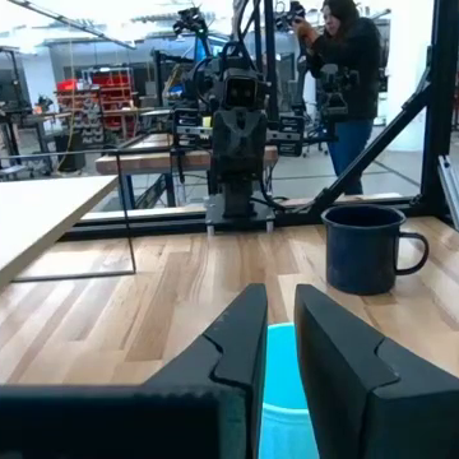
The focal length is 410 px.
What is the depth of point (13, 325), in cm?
48.9
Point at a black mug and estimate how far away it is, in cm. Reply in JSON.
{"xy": [364, 233], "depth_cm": 47.9}
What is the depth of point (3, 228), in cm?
36.5
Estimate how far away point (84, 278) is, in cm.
60.6
